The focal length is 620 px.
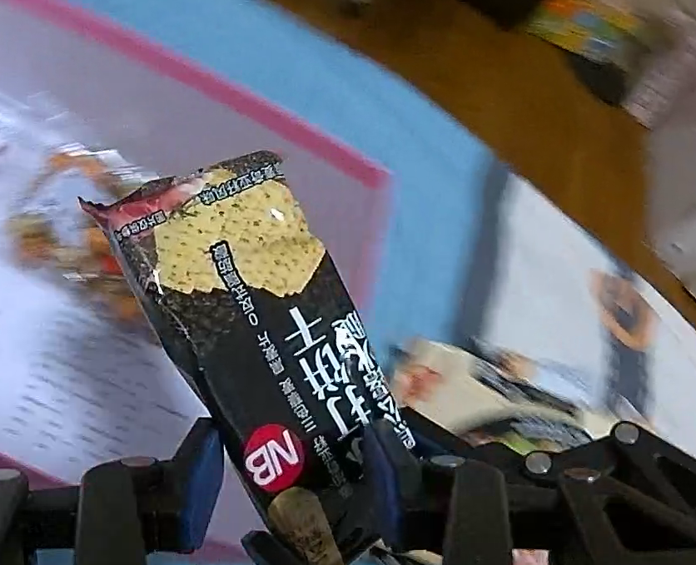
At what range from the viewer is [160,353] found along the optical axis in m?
0.30

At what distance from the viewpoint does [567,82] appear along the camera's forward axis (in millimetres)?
1429

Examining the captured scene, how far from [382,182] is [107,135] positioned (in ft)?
0.48

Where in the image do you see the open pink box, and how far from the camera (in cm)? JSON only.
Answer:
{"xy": [150, 52], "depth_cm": 26.3}

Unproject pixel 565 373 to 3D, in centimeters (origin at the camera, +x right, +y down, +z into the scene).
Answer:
(15.9, 6.5, 43.1)

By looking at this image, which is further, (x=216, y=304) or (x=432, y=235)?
(x=432, y=235)

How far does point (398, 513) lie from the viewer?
103 mm

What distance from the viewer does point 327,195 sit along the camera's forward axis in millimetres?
309

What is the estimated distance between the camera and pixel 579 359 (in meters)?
0.45

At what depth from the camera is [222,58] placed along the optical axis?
0.42 m

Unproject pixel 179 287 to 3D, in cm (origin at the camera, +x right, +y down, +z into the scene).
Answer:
(-3.9, 0.1, 14.2)

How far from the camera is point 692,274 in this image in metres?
1.28

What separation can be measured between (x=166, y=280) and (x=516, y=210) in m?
0.38

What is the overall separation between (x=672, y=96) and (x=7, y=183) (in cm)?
160.6

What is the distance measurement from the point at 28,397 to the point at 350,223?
0.579 ft

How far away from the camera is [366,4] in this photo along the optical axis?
3.922ft

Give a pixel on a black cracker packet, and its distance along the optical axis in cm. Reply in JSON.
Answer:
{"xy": [254, 327], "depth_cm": 14.9}

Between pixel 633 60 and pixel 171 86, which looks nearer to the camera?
pixel 171 86

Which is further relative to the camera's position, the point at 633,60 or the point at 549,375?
the point at 633,60
